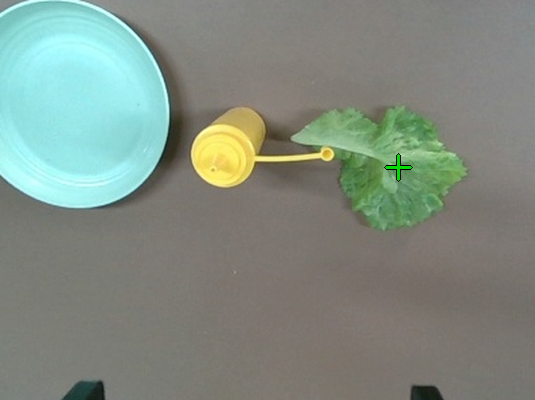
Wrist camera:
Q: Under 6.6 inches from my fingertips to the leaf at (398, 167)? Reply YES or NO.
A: NO
